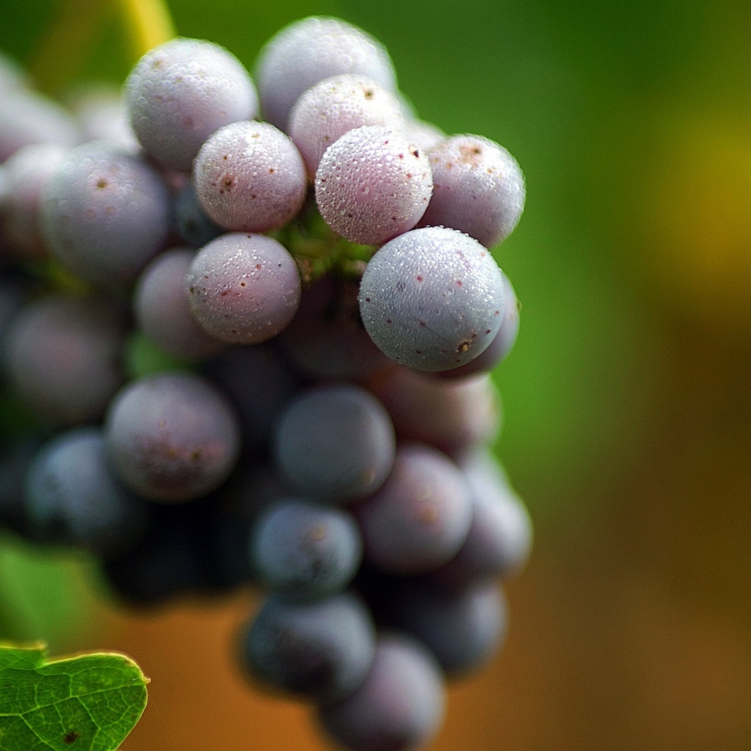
How much is the width of the purple grape seen at (431, 298)?
=> 14 millimeters
camera to the purple grape seen at (431, 298) distance pls
=> 142 millimeters
